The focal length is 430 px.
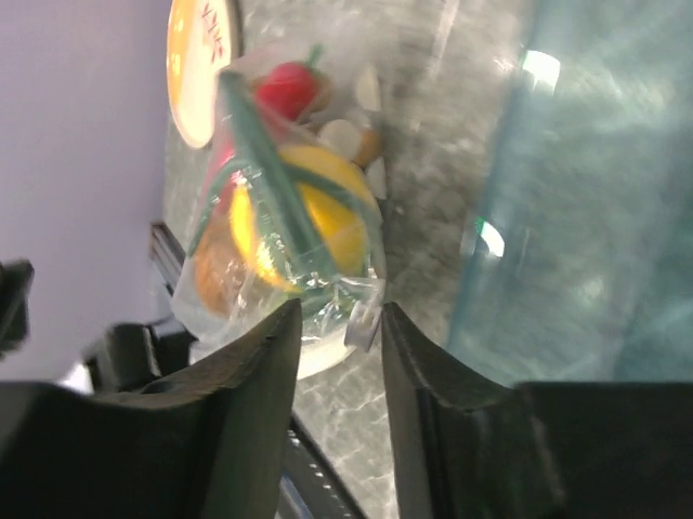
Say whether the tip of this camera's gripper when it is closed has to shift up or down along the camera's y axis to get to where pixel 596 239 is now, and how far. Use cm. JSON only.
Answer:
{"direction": "up", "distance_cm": 2.7}

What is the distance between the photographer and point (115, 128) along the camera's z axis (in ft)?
2.107

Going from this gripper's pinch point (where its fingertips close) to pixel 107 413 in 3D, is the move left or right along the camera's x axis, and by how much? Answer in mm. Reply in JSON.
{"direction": "left", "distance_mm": 18}

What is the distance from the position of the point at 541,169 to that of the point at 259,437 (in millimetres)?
187

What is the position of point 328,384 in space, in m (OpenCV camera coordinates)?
(-0.024, 0.115, 0.384)

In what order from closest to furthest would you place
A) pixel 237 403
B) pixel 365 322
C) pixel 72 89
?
pixel 237 403 < pixel 365 322 < pixel 72 89

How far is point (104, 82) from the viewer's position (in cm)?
60.6

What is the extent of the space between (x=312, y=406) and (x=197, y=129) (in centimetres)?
37.0

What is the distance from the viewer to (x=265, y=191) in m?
0.191

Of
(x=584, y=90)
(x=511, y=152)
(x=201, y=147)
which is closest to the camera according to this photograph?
(x=584, y=90)

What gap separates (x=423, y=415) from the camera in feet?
0.214

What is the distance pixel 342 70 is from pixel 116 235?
580 mm

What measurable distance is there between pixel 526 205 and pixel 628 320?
0.235 feet

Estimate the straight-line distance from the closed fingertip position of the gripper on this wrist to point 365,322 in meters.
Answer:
0.024

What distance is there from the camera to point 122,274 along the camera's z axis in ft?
2.528

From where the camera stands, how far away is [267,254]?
8.01 inches

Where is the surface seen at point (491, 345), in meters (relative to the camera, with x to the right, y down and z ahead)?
(0.079, 0.051, 0.246)

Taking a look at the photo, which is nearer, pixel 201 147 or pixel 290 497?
pixel 290 497

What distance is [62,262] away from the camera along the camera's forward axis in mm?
696

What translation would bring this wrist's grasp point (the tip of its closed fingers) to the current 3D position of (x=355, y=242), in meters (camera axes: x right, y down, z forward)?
(0.006, -0.025, 0.055)

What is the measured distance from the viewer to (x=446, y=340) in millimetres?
272

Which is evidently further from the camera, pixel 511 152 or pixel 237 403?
pixel 511 152

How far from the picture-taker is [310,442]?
424 mm

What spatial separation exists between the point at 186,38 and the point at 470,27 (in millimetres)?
436

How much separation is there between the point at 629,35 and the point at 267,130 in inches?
6.42

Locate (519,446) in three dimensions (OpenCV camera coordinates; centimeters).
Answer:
(1.5, 1.7, 3.8)
